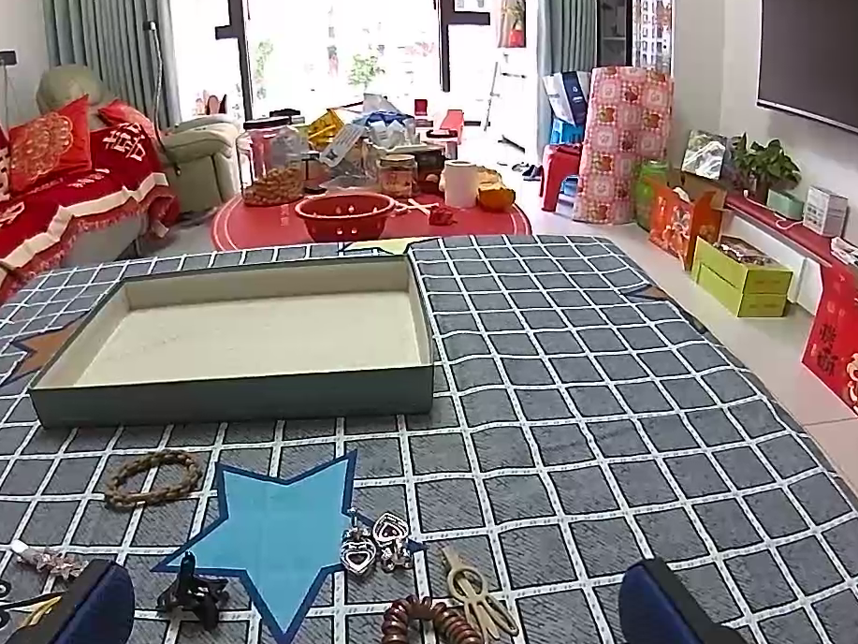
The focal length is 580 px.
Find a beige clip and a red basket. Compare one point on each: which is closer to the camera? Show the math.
Beige clip: at (485, 613), depth ≈ 24.7 cm
Red basket: at (344, 220), depth ≈ 94.5 cm
Comparison: 24.7 < 94.5
Closer: beige clip
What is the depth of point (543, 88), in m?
3.073
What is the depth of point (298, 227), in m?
1.151
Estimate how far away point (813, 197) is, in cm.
159.4
